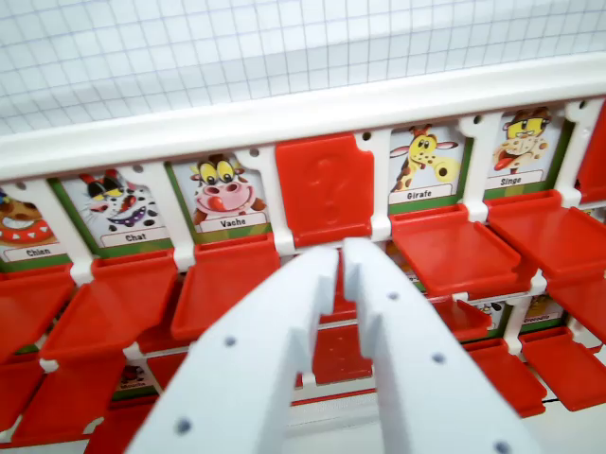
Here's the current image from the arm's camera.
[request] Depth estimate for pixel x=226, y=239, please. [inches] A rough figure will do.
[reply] about 4 in
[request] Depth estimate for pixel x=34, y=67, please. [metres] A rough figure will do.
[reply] about 0.07 m
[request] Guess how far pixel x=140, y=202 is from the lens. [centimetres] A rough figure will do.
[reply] about 10 cm
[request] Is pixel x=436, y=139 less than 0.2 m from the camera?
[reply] yes
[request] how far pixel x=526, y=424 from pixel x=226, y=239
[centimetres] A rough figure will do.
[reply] about 18 cm
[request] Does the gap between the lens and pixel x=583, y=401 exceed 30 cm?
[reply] no
